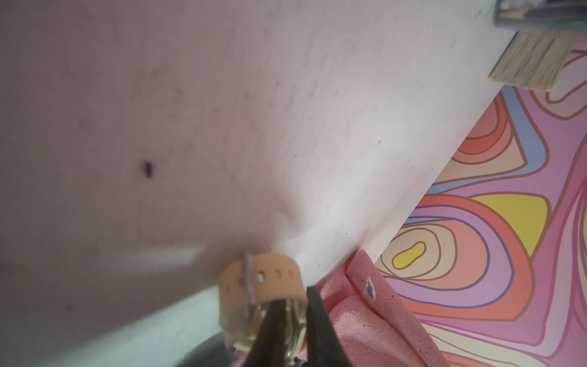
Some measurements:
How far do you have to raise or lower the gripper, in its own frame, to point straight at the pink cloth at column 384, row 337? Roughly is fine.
down: 0.13 metres
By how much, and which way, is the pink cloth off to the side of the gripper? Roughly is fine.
right: 0.09 metres
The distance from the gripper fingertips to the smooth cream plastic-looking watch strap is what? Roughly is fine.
approx. 0.03 metres
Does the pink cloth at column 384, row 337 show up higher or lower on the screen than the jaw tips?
lower
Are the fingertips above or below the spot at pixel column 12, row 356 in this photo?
above
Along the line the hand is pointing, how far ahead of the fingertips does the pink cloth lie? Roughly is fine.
approx. 0.05 metres
